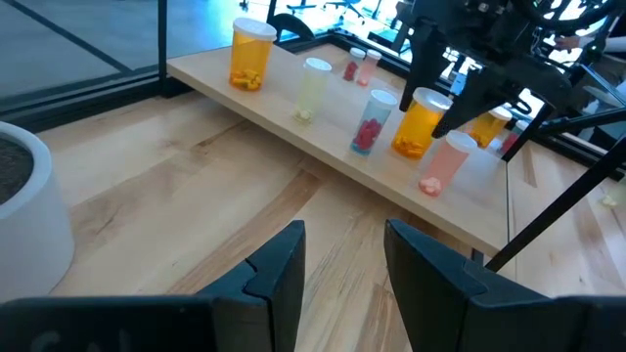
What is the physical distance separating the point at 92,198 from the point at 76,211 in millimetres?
15

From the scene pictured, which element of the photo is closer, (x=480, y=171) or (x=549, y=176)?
(x=480, y=171)

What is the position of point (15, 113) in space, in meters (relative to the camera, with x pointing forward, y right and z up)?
(0.271, -0.259, 0.056)

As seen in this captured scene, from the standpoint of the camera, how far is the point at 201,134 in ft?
1.129

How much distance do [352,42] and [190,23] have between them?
2.648m

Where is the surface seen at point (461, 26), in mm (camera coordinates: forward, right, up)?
(279, 129, 135)

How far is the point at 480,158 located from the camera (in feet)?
1.298

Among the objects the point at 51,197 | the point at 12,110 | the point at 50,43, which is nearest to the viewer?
the point at 51,197

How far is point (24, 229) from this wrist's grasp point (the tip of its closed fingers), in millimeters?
155

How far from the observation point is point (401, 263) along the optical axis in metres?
0.089

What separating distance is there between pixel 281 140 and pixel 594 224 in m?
0.469

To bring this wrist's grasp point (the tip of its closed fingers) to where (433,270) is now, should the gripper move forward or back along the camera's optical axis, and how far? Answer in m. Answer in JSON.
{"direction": "back", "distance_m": 0.039}

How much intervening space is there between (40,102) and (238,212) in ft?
0.701

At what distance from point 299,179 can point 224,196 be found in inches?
3.25

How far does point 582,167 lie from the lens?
629 mm

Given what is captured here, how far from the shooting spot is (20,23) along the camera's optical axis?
6.813 feet

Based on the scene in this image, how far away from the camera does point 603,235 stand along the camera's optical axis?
443mm

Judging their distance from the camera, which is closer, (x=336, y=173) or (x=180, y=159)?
(x=180, y=159)

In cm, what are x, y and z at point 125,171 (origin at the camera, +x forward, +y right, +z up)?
(27.3, -16.5, 0.7)

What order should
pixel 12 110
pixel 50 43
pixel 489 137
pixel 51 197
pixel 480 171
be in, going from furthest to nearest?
pixel 50 43 → pixel 489 137 → pixel 480 171 → pixel 12 110 → pixel 51 197

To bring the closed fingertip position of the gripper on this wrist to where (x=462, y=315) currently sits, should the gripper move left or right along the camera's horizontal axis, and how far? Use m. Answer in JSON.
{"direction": "right", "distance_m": 0.018}

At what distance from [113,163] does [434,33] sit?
32.7cm

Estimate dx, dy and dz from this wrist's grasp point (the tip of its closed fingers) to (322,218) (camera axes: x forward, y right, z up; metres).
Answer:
(0.192, -0.004, -0.018)

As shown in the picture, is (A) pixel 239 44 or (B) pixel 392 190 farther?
(A) pixel 239 44

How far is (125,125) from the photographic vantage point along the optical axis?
318mm

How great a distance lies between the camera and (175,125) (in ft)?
1.124

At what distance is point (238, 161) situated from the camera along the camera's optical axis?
0.328 m
